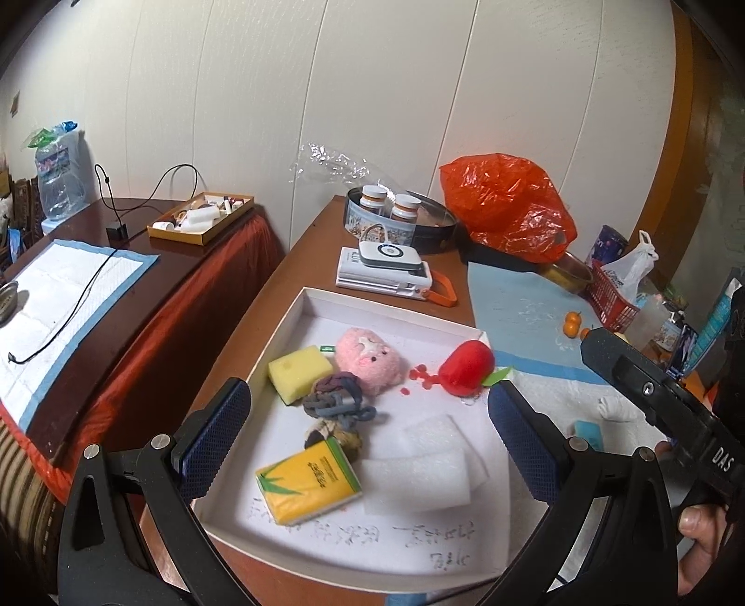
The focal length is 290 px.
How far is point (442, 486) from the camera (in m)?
0.199
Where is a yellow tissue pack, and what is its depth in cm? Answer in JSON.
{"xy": [310, 480], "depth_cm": 18.3}
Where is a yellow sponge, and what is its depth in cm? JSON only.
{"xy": [298, 371], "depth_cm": 27.4}
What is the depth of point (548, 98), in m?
0.522
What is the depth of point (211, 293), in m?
0.564
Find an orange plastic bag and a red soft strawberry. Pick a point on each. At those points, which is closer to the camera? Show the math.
Orange plastic bag: at (508, 205), depth ~ 52.0 cm
Red soft strawberry: at (466, 368), depth ~ 28.8 cm
Comparison: 28.8 < 52.0
Answer: red soft strawberry
